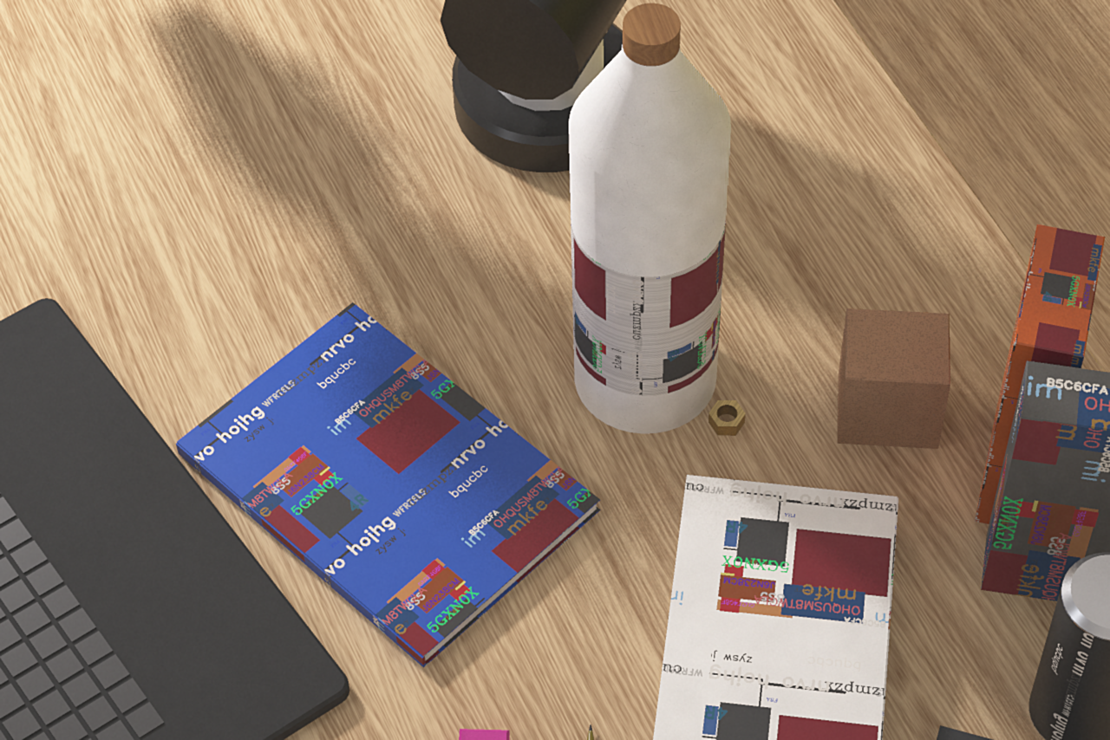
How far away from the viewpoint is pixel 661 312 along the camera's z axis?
140.5 cm

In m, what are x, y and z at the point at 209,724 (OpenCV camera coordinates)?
(-0.193, 0.198, 1.379)

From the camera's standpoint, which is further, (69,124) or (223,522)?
(69,124)

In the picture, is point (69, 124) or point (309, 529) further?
point (69, 124)

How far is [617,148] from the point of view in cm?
130.9

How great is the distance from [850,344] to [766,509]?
111 millimetres

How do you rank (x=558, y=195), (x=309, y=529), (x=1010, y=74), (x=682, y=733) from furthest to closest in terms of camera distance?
(x=1010, y=74) → (x=558, y=195) → (x=309, y=529) → (x=682, y=733)

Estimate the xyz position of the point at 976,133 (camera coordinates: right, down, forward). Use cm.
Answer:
(43.3, -24.3, 253.9)

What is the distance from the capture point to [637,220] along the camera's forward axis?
4.390ft

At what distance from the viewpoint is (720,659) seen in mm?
1376

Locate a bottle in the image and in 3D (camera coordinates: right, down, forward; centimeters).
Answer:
(648, 230), at (5.1, -7.6, 134.4)

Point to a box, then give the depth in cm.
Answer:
[893,378], 144.0 cm

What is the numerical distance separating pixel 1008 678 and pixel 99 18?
777 millimetres

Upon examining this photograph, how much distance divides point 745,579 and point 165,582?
336 mm

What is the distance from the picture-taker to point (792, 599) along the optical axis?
4.585ft

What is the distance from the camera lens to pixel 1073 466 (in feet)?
4.32

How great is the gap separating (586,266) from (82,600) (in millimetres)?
349

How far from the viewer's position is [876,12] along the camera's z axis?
104.01 inches

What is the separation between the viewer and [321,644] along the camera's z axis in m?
1.41
